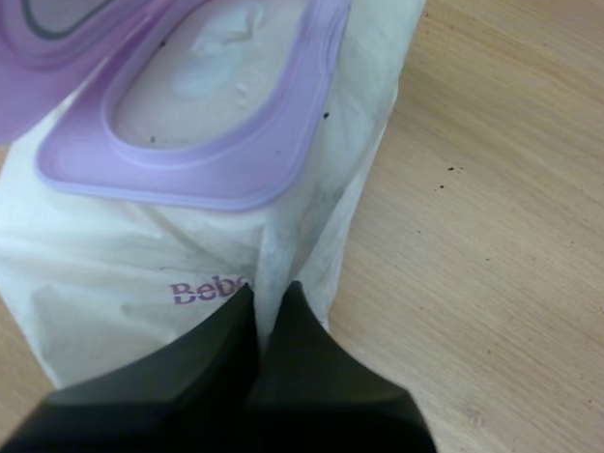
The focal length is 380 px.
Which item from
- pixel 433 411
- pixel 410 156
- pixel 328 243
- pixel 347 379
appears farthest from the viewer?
pixel 410 156

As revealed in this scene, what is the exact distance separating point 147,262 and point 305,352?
0.10m

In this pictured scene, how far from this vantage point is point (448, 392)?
14.5 cm

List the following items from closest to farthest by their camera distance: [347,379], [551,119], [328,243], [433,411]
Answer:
[347,379], [433,411], [328,243], [551,119]

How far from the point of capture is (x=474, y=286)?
166mm

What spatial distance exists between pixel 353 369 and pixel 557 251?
0.16 m

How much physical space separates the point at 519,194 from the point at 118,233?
0.19 metres

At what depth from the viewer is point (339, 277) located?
6.33 inches

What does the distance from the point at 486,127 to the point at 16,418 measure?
9.58 inches

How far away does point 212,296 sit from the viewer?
0.487 feet

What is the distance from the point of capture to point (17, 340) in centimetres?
14.0

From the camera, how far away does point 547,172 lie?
0.649 ft

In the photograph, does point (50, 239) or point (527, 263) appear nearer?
point (50, 239)

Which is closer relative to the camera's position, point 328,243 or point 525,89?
point 328,243

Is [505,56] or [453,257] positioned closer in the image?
[453,257]

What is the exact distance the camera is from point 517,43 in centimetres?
23.9

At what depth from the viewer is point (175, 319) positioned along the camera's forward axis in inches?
5.75

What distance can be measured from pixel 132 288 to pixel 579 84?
279 millimetres

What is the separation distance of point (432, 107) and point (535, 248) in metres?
0.09

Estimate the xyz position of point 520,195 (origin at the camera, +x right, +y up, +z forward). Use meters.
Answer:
(0.112, 0.016, 0.189)

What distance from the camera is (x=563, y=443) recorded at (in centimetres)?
14.2

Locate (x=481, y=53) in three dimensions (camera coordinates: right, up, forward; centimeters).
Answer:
(11.3, 10.9, 23.1)

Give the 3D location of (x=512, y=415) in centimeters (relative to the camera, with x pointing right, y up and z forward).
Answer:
(8.3, -7.5, 14.4)
